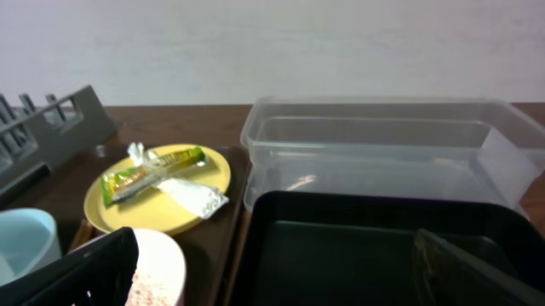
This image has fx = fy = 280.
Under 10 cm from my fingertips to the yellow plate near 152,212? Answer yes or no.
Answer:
no
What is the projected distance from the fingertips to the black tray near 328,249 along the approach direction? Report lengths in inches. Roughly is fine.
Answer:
6
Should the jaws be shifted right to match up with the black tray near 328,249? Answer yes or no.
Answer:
yes
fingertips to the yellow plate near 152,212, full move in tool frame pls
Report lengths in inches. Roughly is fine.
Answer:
left: 6, down: 6, forward: 8
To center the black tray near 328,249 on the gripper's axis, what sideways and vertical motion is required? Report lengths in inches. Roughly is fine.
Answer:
right: 2, down: 6
